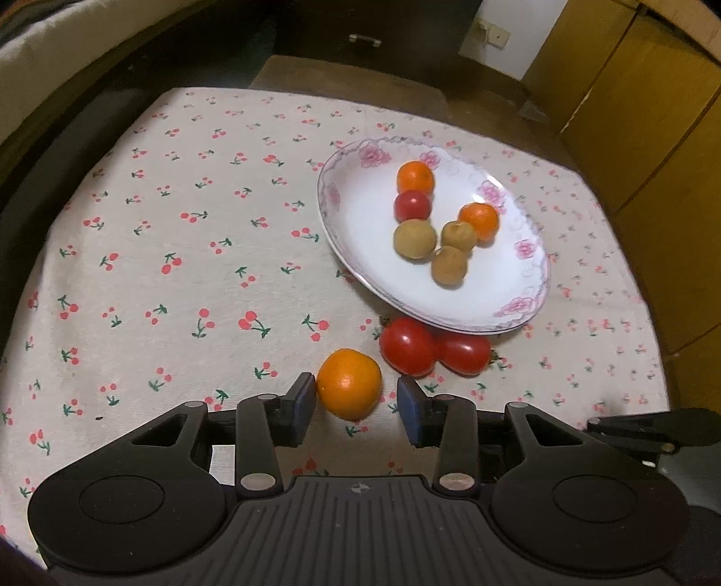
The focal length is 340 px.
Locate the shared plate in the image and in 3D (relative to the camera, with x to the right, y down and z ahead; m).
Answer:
(532, 289), at (0.128, -0.011, 0.226)

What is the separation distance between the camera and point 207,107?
0.283m

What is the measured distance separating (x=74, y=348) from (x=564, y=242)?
1.430 ft

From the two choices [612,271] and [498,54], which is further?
[498,54]

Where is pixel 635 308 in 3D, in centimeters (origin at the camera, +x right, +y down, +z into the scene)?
(32.2, 0.4, 29.7)

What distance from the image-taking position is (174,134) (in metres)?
0.251

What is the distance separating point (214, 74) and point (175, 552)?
0.654 metres

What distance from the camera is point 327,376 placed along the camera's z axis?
15.5 cm

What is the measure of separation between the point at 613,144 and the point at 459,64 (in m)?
0.745

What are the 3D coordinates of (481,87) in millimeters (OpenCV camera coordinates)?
(537, -953, 1185)

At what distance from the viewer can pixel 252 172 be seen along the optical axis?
0.817 feet

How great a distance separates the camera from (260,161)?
25.9 centimetres

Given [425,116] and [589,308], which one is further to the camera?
[425,116]

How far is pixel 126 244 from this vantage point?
0.185 metres

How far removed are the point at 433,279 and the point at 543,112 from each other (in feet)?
4.151

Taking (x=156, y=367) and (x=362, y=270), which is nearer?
(x=156, y=367)

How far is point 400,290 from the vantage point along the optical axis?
0.713 feet

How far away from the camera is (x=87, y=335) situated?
150mm
